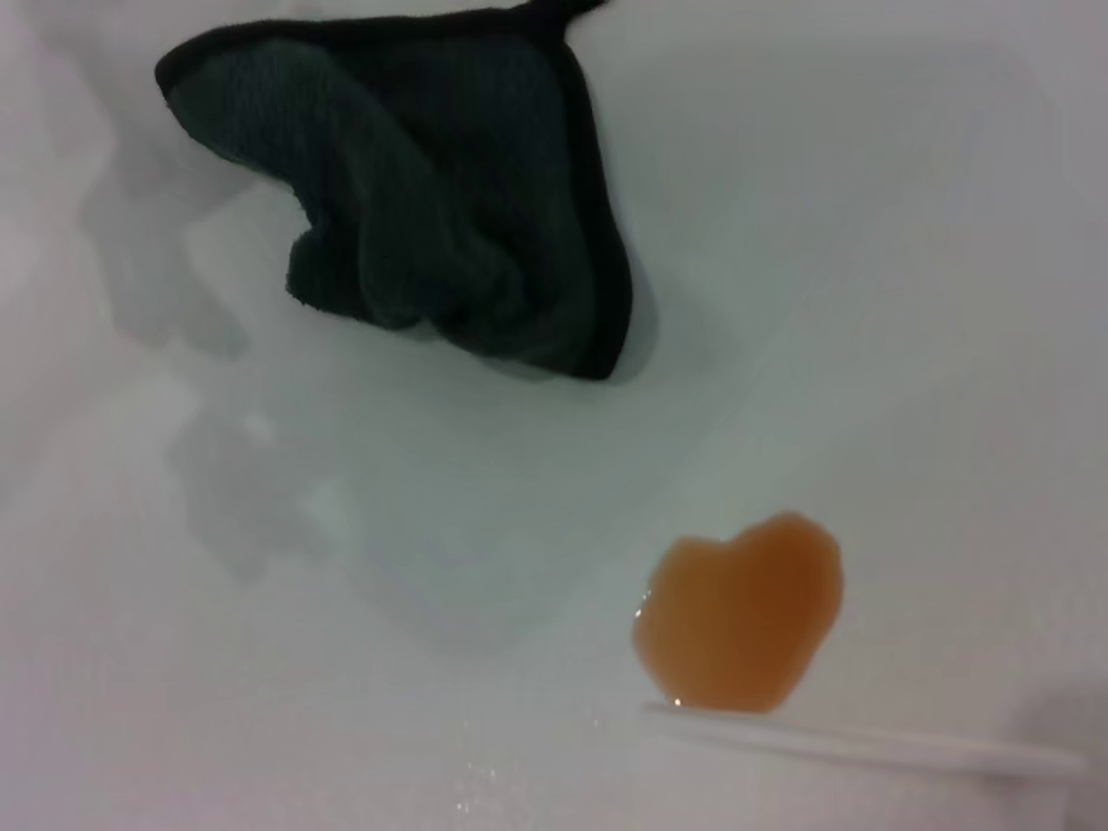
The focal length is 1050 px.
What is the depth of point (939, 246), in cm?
24.8
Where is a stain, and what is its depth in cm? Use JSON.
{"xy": [745, 605], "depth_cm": 22.7}
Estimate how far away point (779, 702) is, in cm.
21.9
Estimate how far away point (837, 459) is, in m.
0.235
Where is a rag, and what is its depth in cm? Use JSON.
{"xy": [449, 189], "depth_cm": 25.6}
